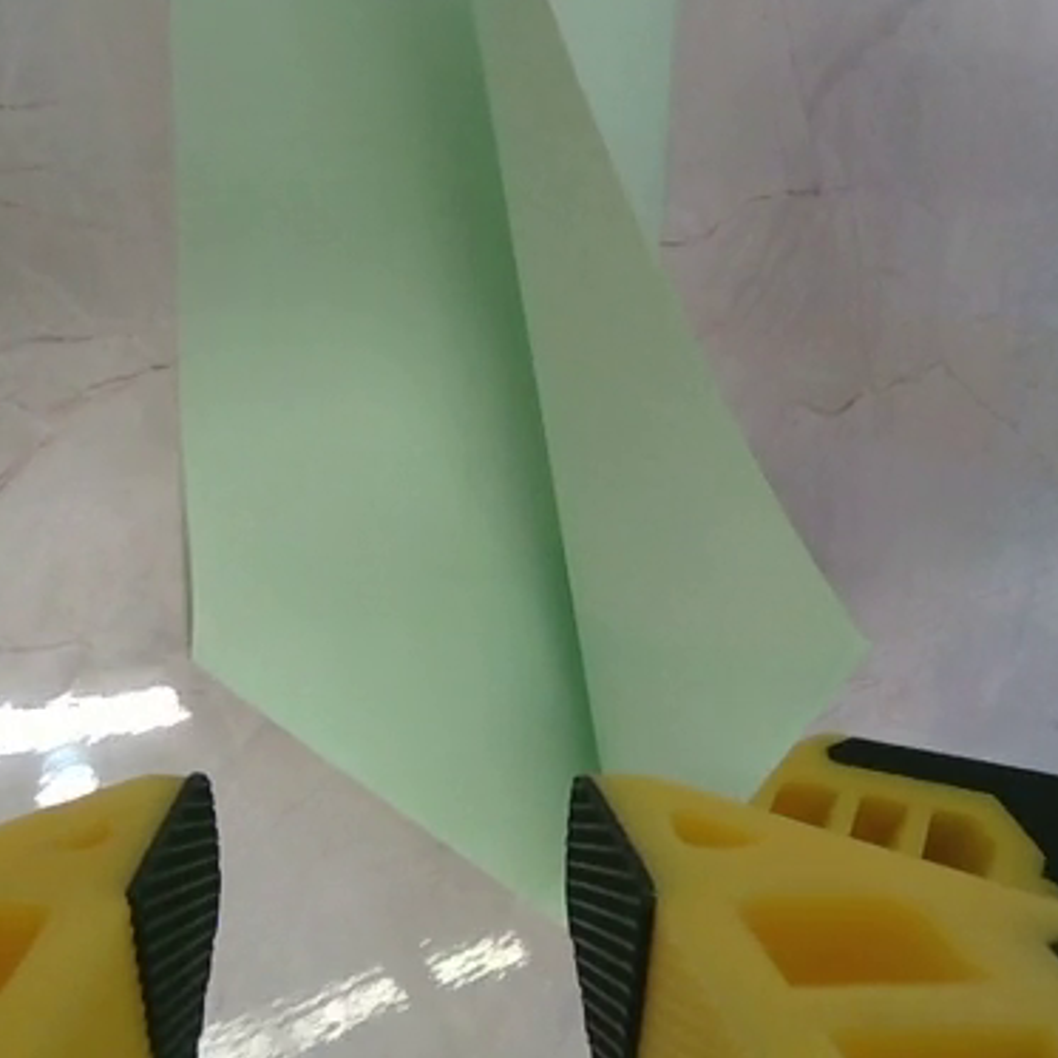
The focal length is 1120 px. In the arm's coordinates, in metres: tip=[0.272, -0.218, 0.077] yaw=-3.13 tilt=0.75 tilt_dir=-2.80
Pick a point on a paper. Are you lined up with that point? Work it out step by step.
Paper: at (387, 511)
Going straight down, the gripper lands at: (65, 615)
Gap right in the picture ≈ 0.051 m
Gap up in the picture ≈ 0.002 m
Picture right, in the arm's axes = (cos(yaw), sin(yaw)) = (cos(-3.13), sin(-3.13)) = (-1.000, -0.012)
Picture up, in the arm's axes = (-sin(yaw), cos(yaw)) = (0.012, -1.000)
Move = gap right * picture right + gap up * picture up = 0.051 * (-1.000, -0.012) + 0.002 * (0.012, -1.000) = (-0.051, -0.003) m
Target = tip + move = (0.272, -0.218) + (-0.051, -0.003) = (0.221, -0.221) m
Length of the move = sqrt((-0.051)^2 + (-0.003)^2) = 0.051 m
Lined up (within 0.02 m)? 0.051 >= 0.02, so no
